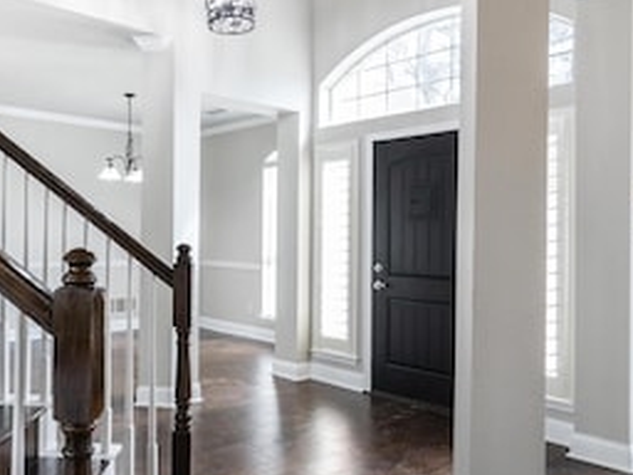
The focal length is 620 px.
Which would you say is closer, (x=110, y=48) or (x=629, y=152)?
(x=629, y=152)

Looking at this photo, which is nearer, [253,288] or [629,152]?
[629,152]

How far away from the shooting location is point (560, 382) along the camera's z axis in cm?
392

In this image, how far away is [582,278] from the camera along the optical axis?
363 centimetres

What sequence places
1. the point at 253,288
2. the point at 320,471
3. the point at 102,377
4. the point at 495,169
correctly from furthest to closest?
the point at 253,288 > the point at 320,471 > the point at 495,169 > the point at 102,377

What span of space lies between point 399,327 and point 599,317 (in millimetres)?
1600

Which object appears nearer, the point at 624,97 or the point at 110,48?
the point at 624,97

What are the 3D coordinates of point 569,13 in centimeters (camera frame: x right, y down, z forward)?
(152, -136, 390)

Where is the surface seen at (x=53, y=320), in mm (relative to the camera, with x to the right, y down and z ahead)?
(-485, 151, 1090)

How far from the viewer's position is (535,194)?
2.51 meters

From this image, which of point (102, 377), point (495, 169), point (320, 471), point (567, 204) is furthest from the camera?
point (567, 204)

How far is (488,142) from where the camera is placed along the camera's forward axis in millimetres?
2510

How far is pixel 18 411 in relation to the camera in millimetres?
1173

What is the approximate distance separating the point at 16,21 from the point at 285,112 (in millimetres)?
2237

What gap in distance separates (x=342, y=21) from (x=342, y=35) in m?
0.12

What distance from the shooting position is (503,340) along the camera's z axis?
2.51m

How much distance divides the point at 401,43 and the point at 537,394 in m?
3.16

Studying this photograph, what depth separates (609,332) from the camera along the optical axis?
11.5 feet

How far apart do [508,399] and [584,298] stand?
4.48 feet

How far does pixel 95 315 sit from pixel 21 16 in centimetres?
345

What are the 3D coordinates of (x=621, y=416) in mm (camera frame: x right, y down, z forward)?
(1630, 971, 3464)

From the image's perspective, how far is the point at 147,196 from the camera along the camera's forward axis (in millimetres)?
4404

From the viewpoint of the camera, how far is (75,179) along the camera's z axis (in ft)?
23.8
